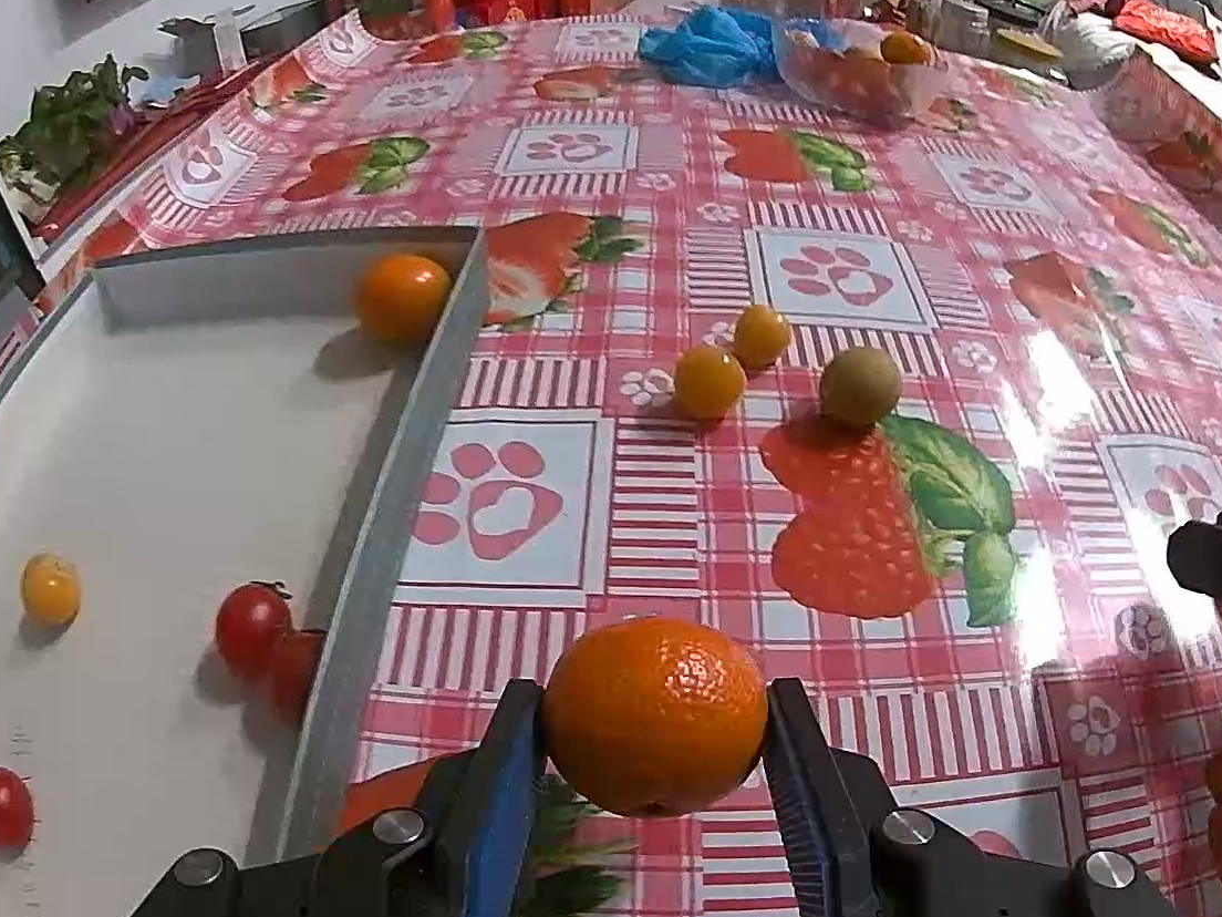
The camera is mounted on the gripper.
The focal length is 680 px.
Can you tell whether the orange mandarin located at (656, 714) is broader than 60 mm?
no

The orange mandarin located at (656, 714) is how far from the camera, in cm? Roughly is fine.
In this image, the depth of the orange mandarin located at (656, 714) is roughly 10 cm.

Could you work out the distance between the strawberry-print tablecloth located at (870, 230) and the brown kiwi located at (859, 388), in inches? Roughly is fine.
Measured in 3D, the distance from the strawberry-print tablecloth located at (870, 230) to the brown kiwi located at (859, 388) is 5 in.

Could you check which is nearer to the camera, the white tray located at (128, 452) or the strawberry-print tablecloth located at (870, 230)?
Depth-wise, of the white tray located at (128, 452) and the strawberry-print tablecloth located at (870, 230), the nearer is the white tray.

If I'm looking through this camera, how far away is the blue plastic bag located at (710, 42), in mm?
The distance between the lens and the blue plastic bag located at (710, 42) is 401 mm.

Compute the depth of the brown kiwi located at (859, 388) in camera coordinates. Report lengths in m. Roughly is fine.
The distance between the lens and the brown kiwi located at (859, 388) is 0.21 m.

